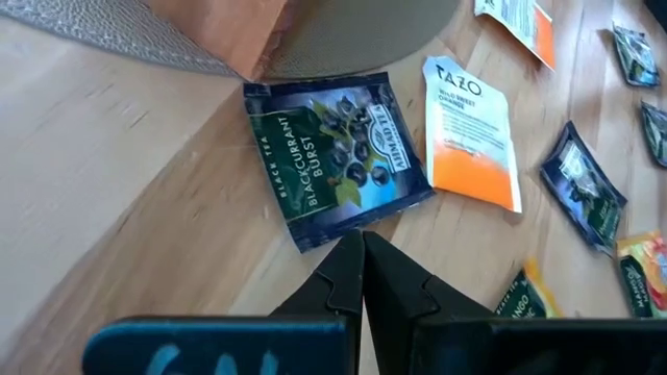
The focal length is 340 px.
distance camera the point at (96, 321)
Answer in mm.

93 millimeters

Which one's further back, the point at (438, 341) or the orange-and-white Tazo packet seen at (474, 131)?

the orange-and-white Tazo packet seen at (474, 131)

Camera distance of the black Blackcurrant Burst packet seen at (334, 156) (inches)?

5.5 inches

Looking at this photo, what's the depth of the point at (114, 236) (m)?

0.100 meters

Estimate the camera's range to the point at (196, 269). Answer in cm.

10.8 centimeters

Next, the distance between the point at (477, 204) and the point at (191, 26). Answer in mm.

155 millimeters

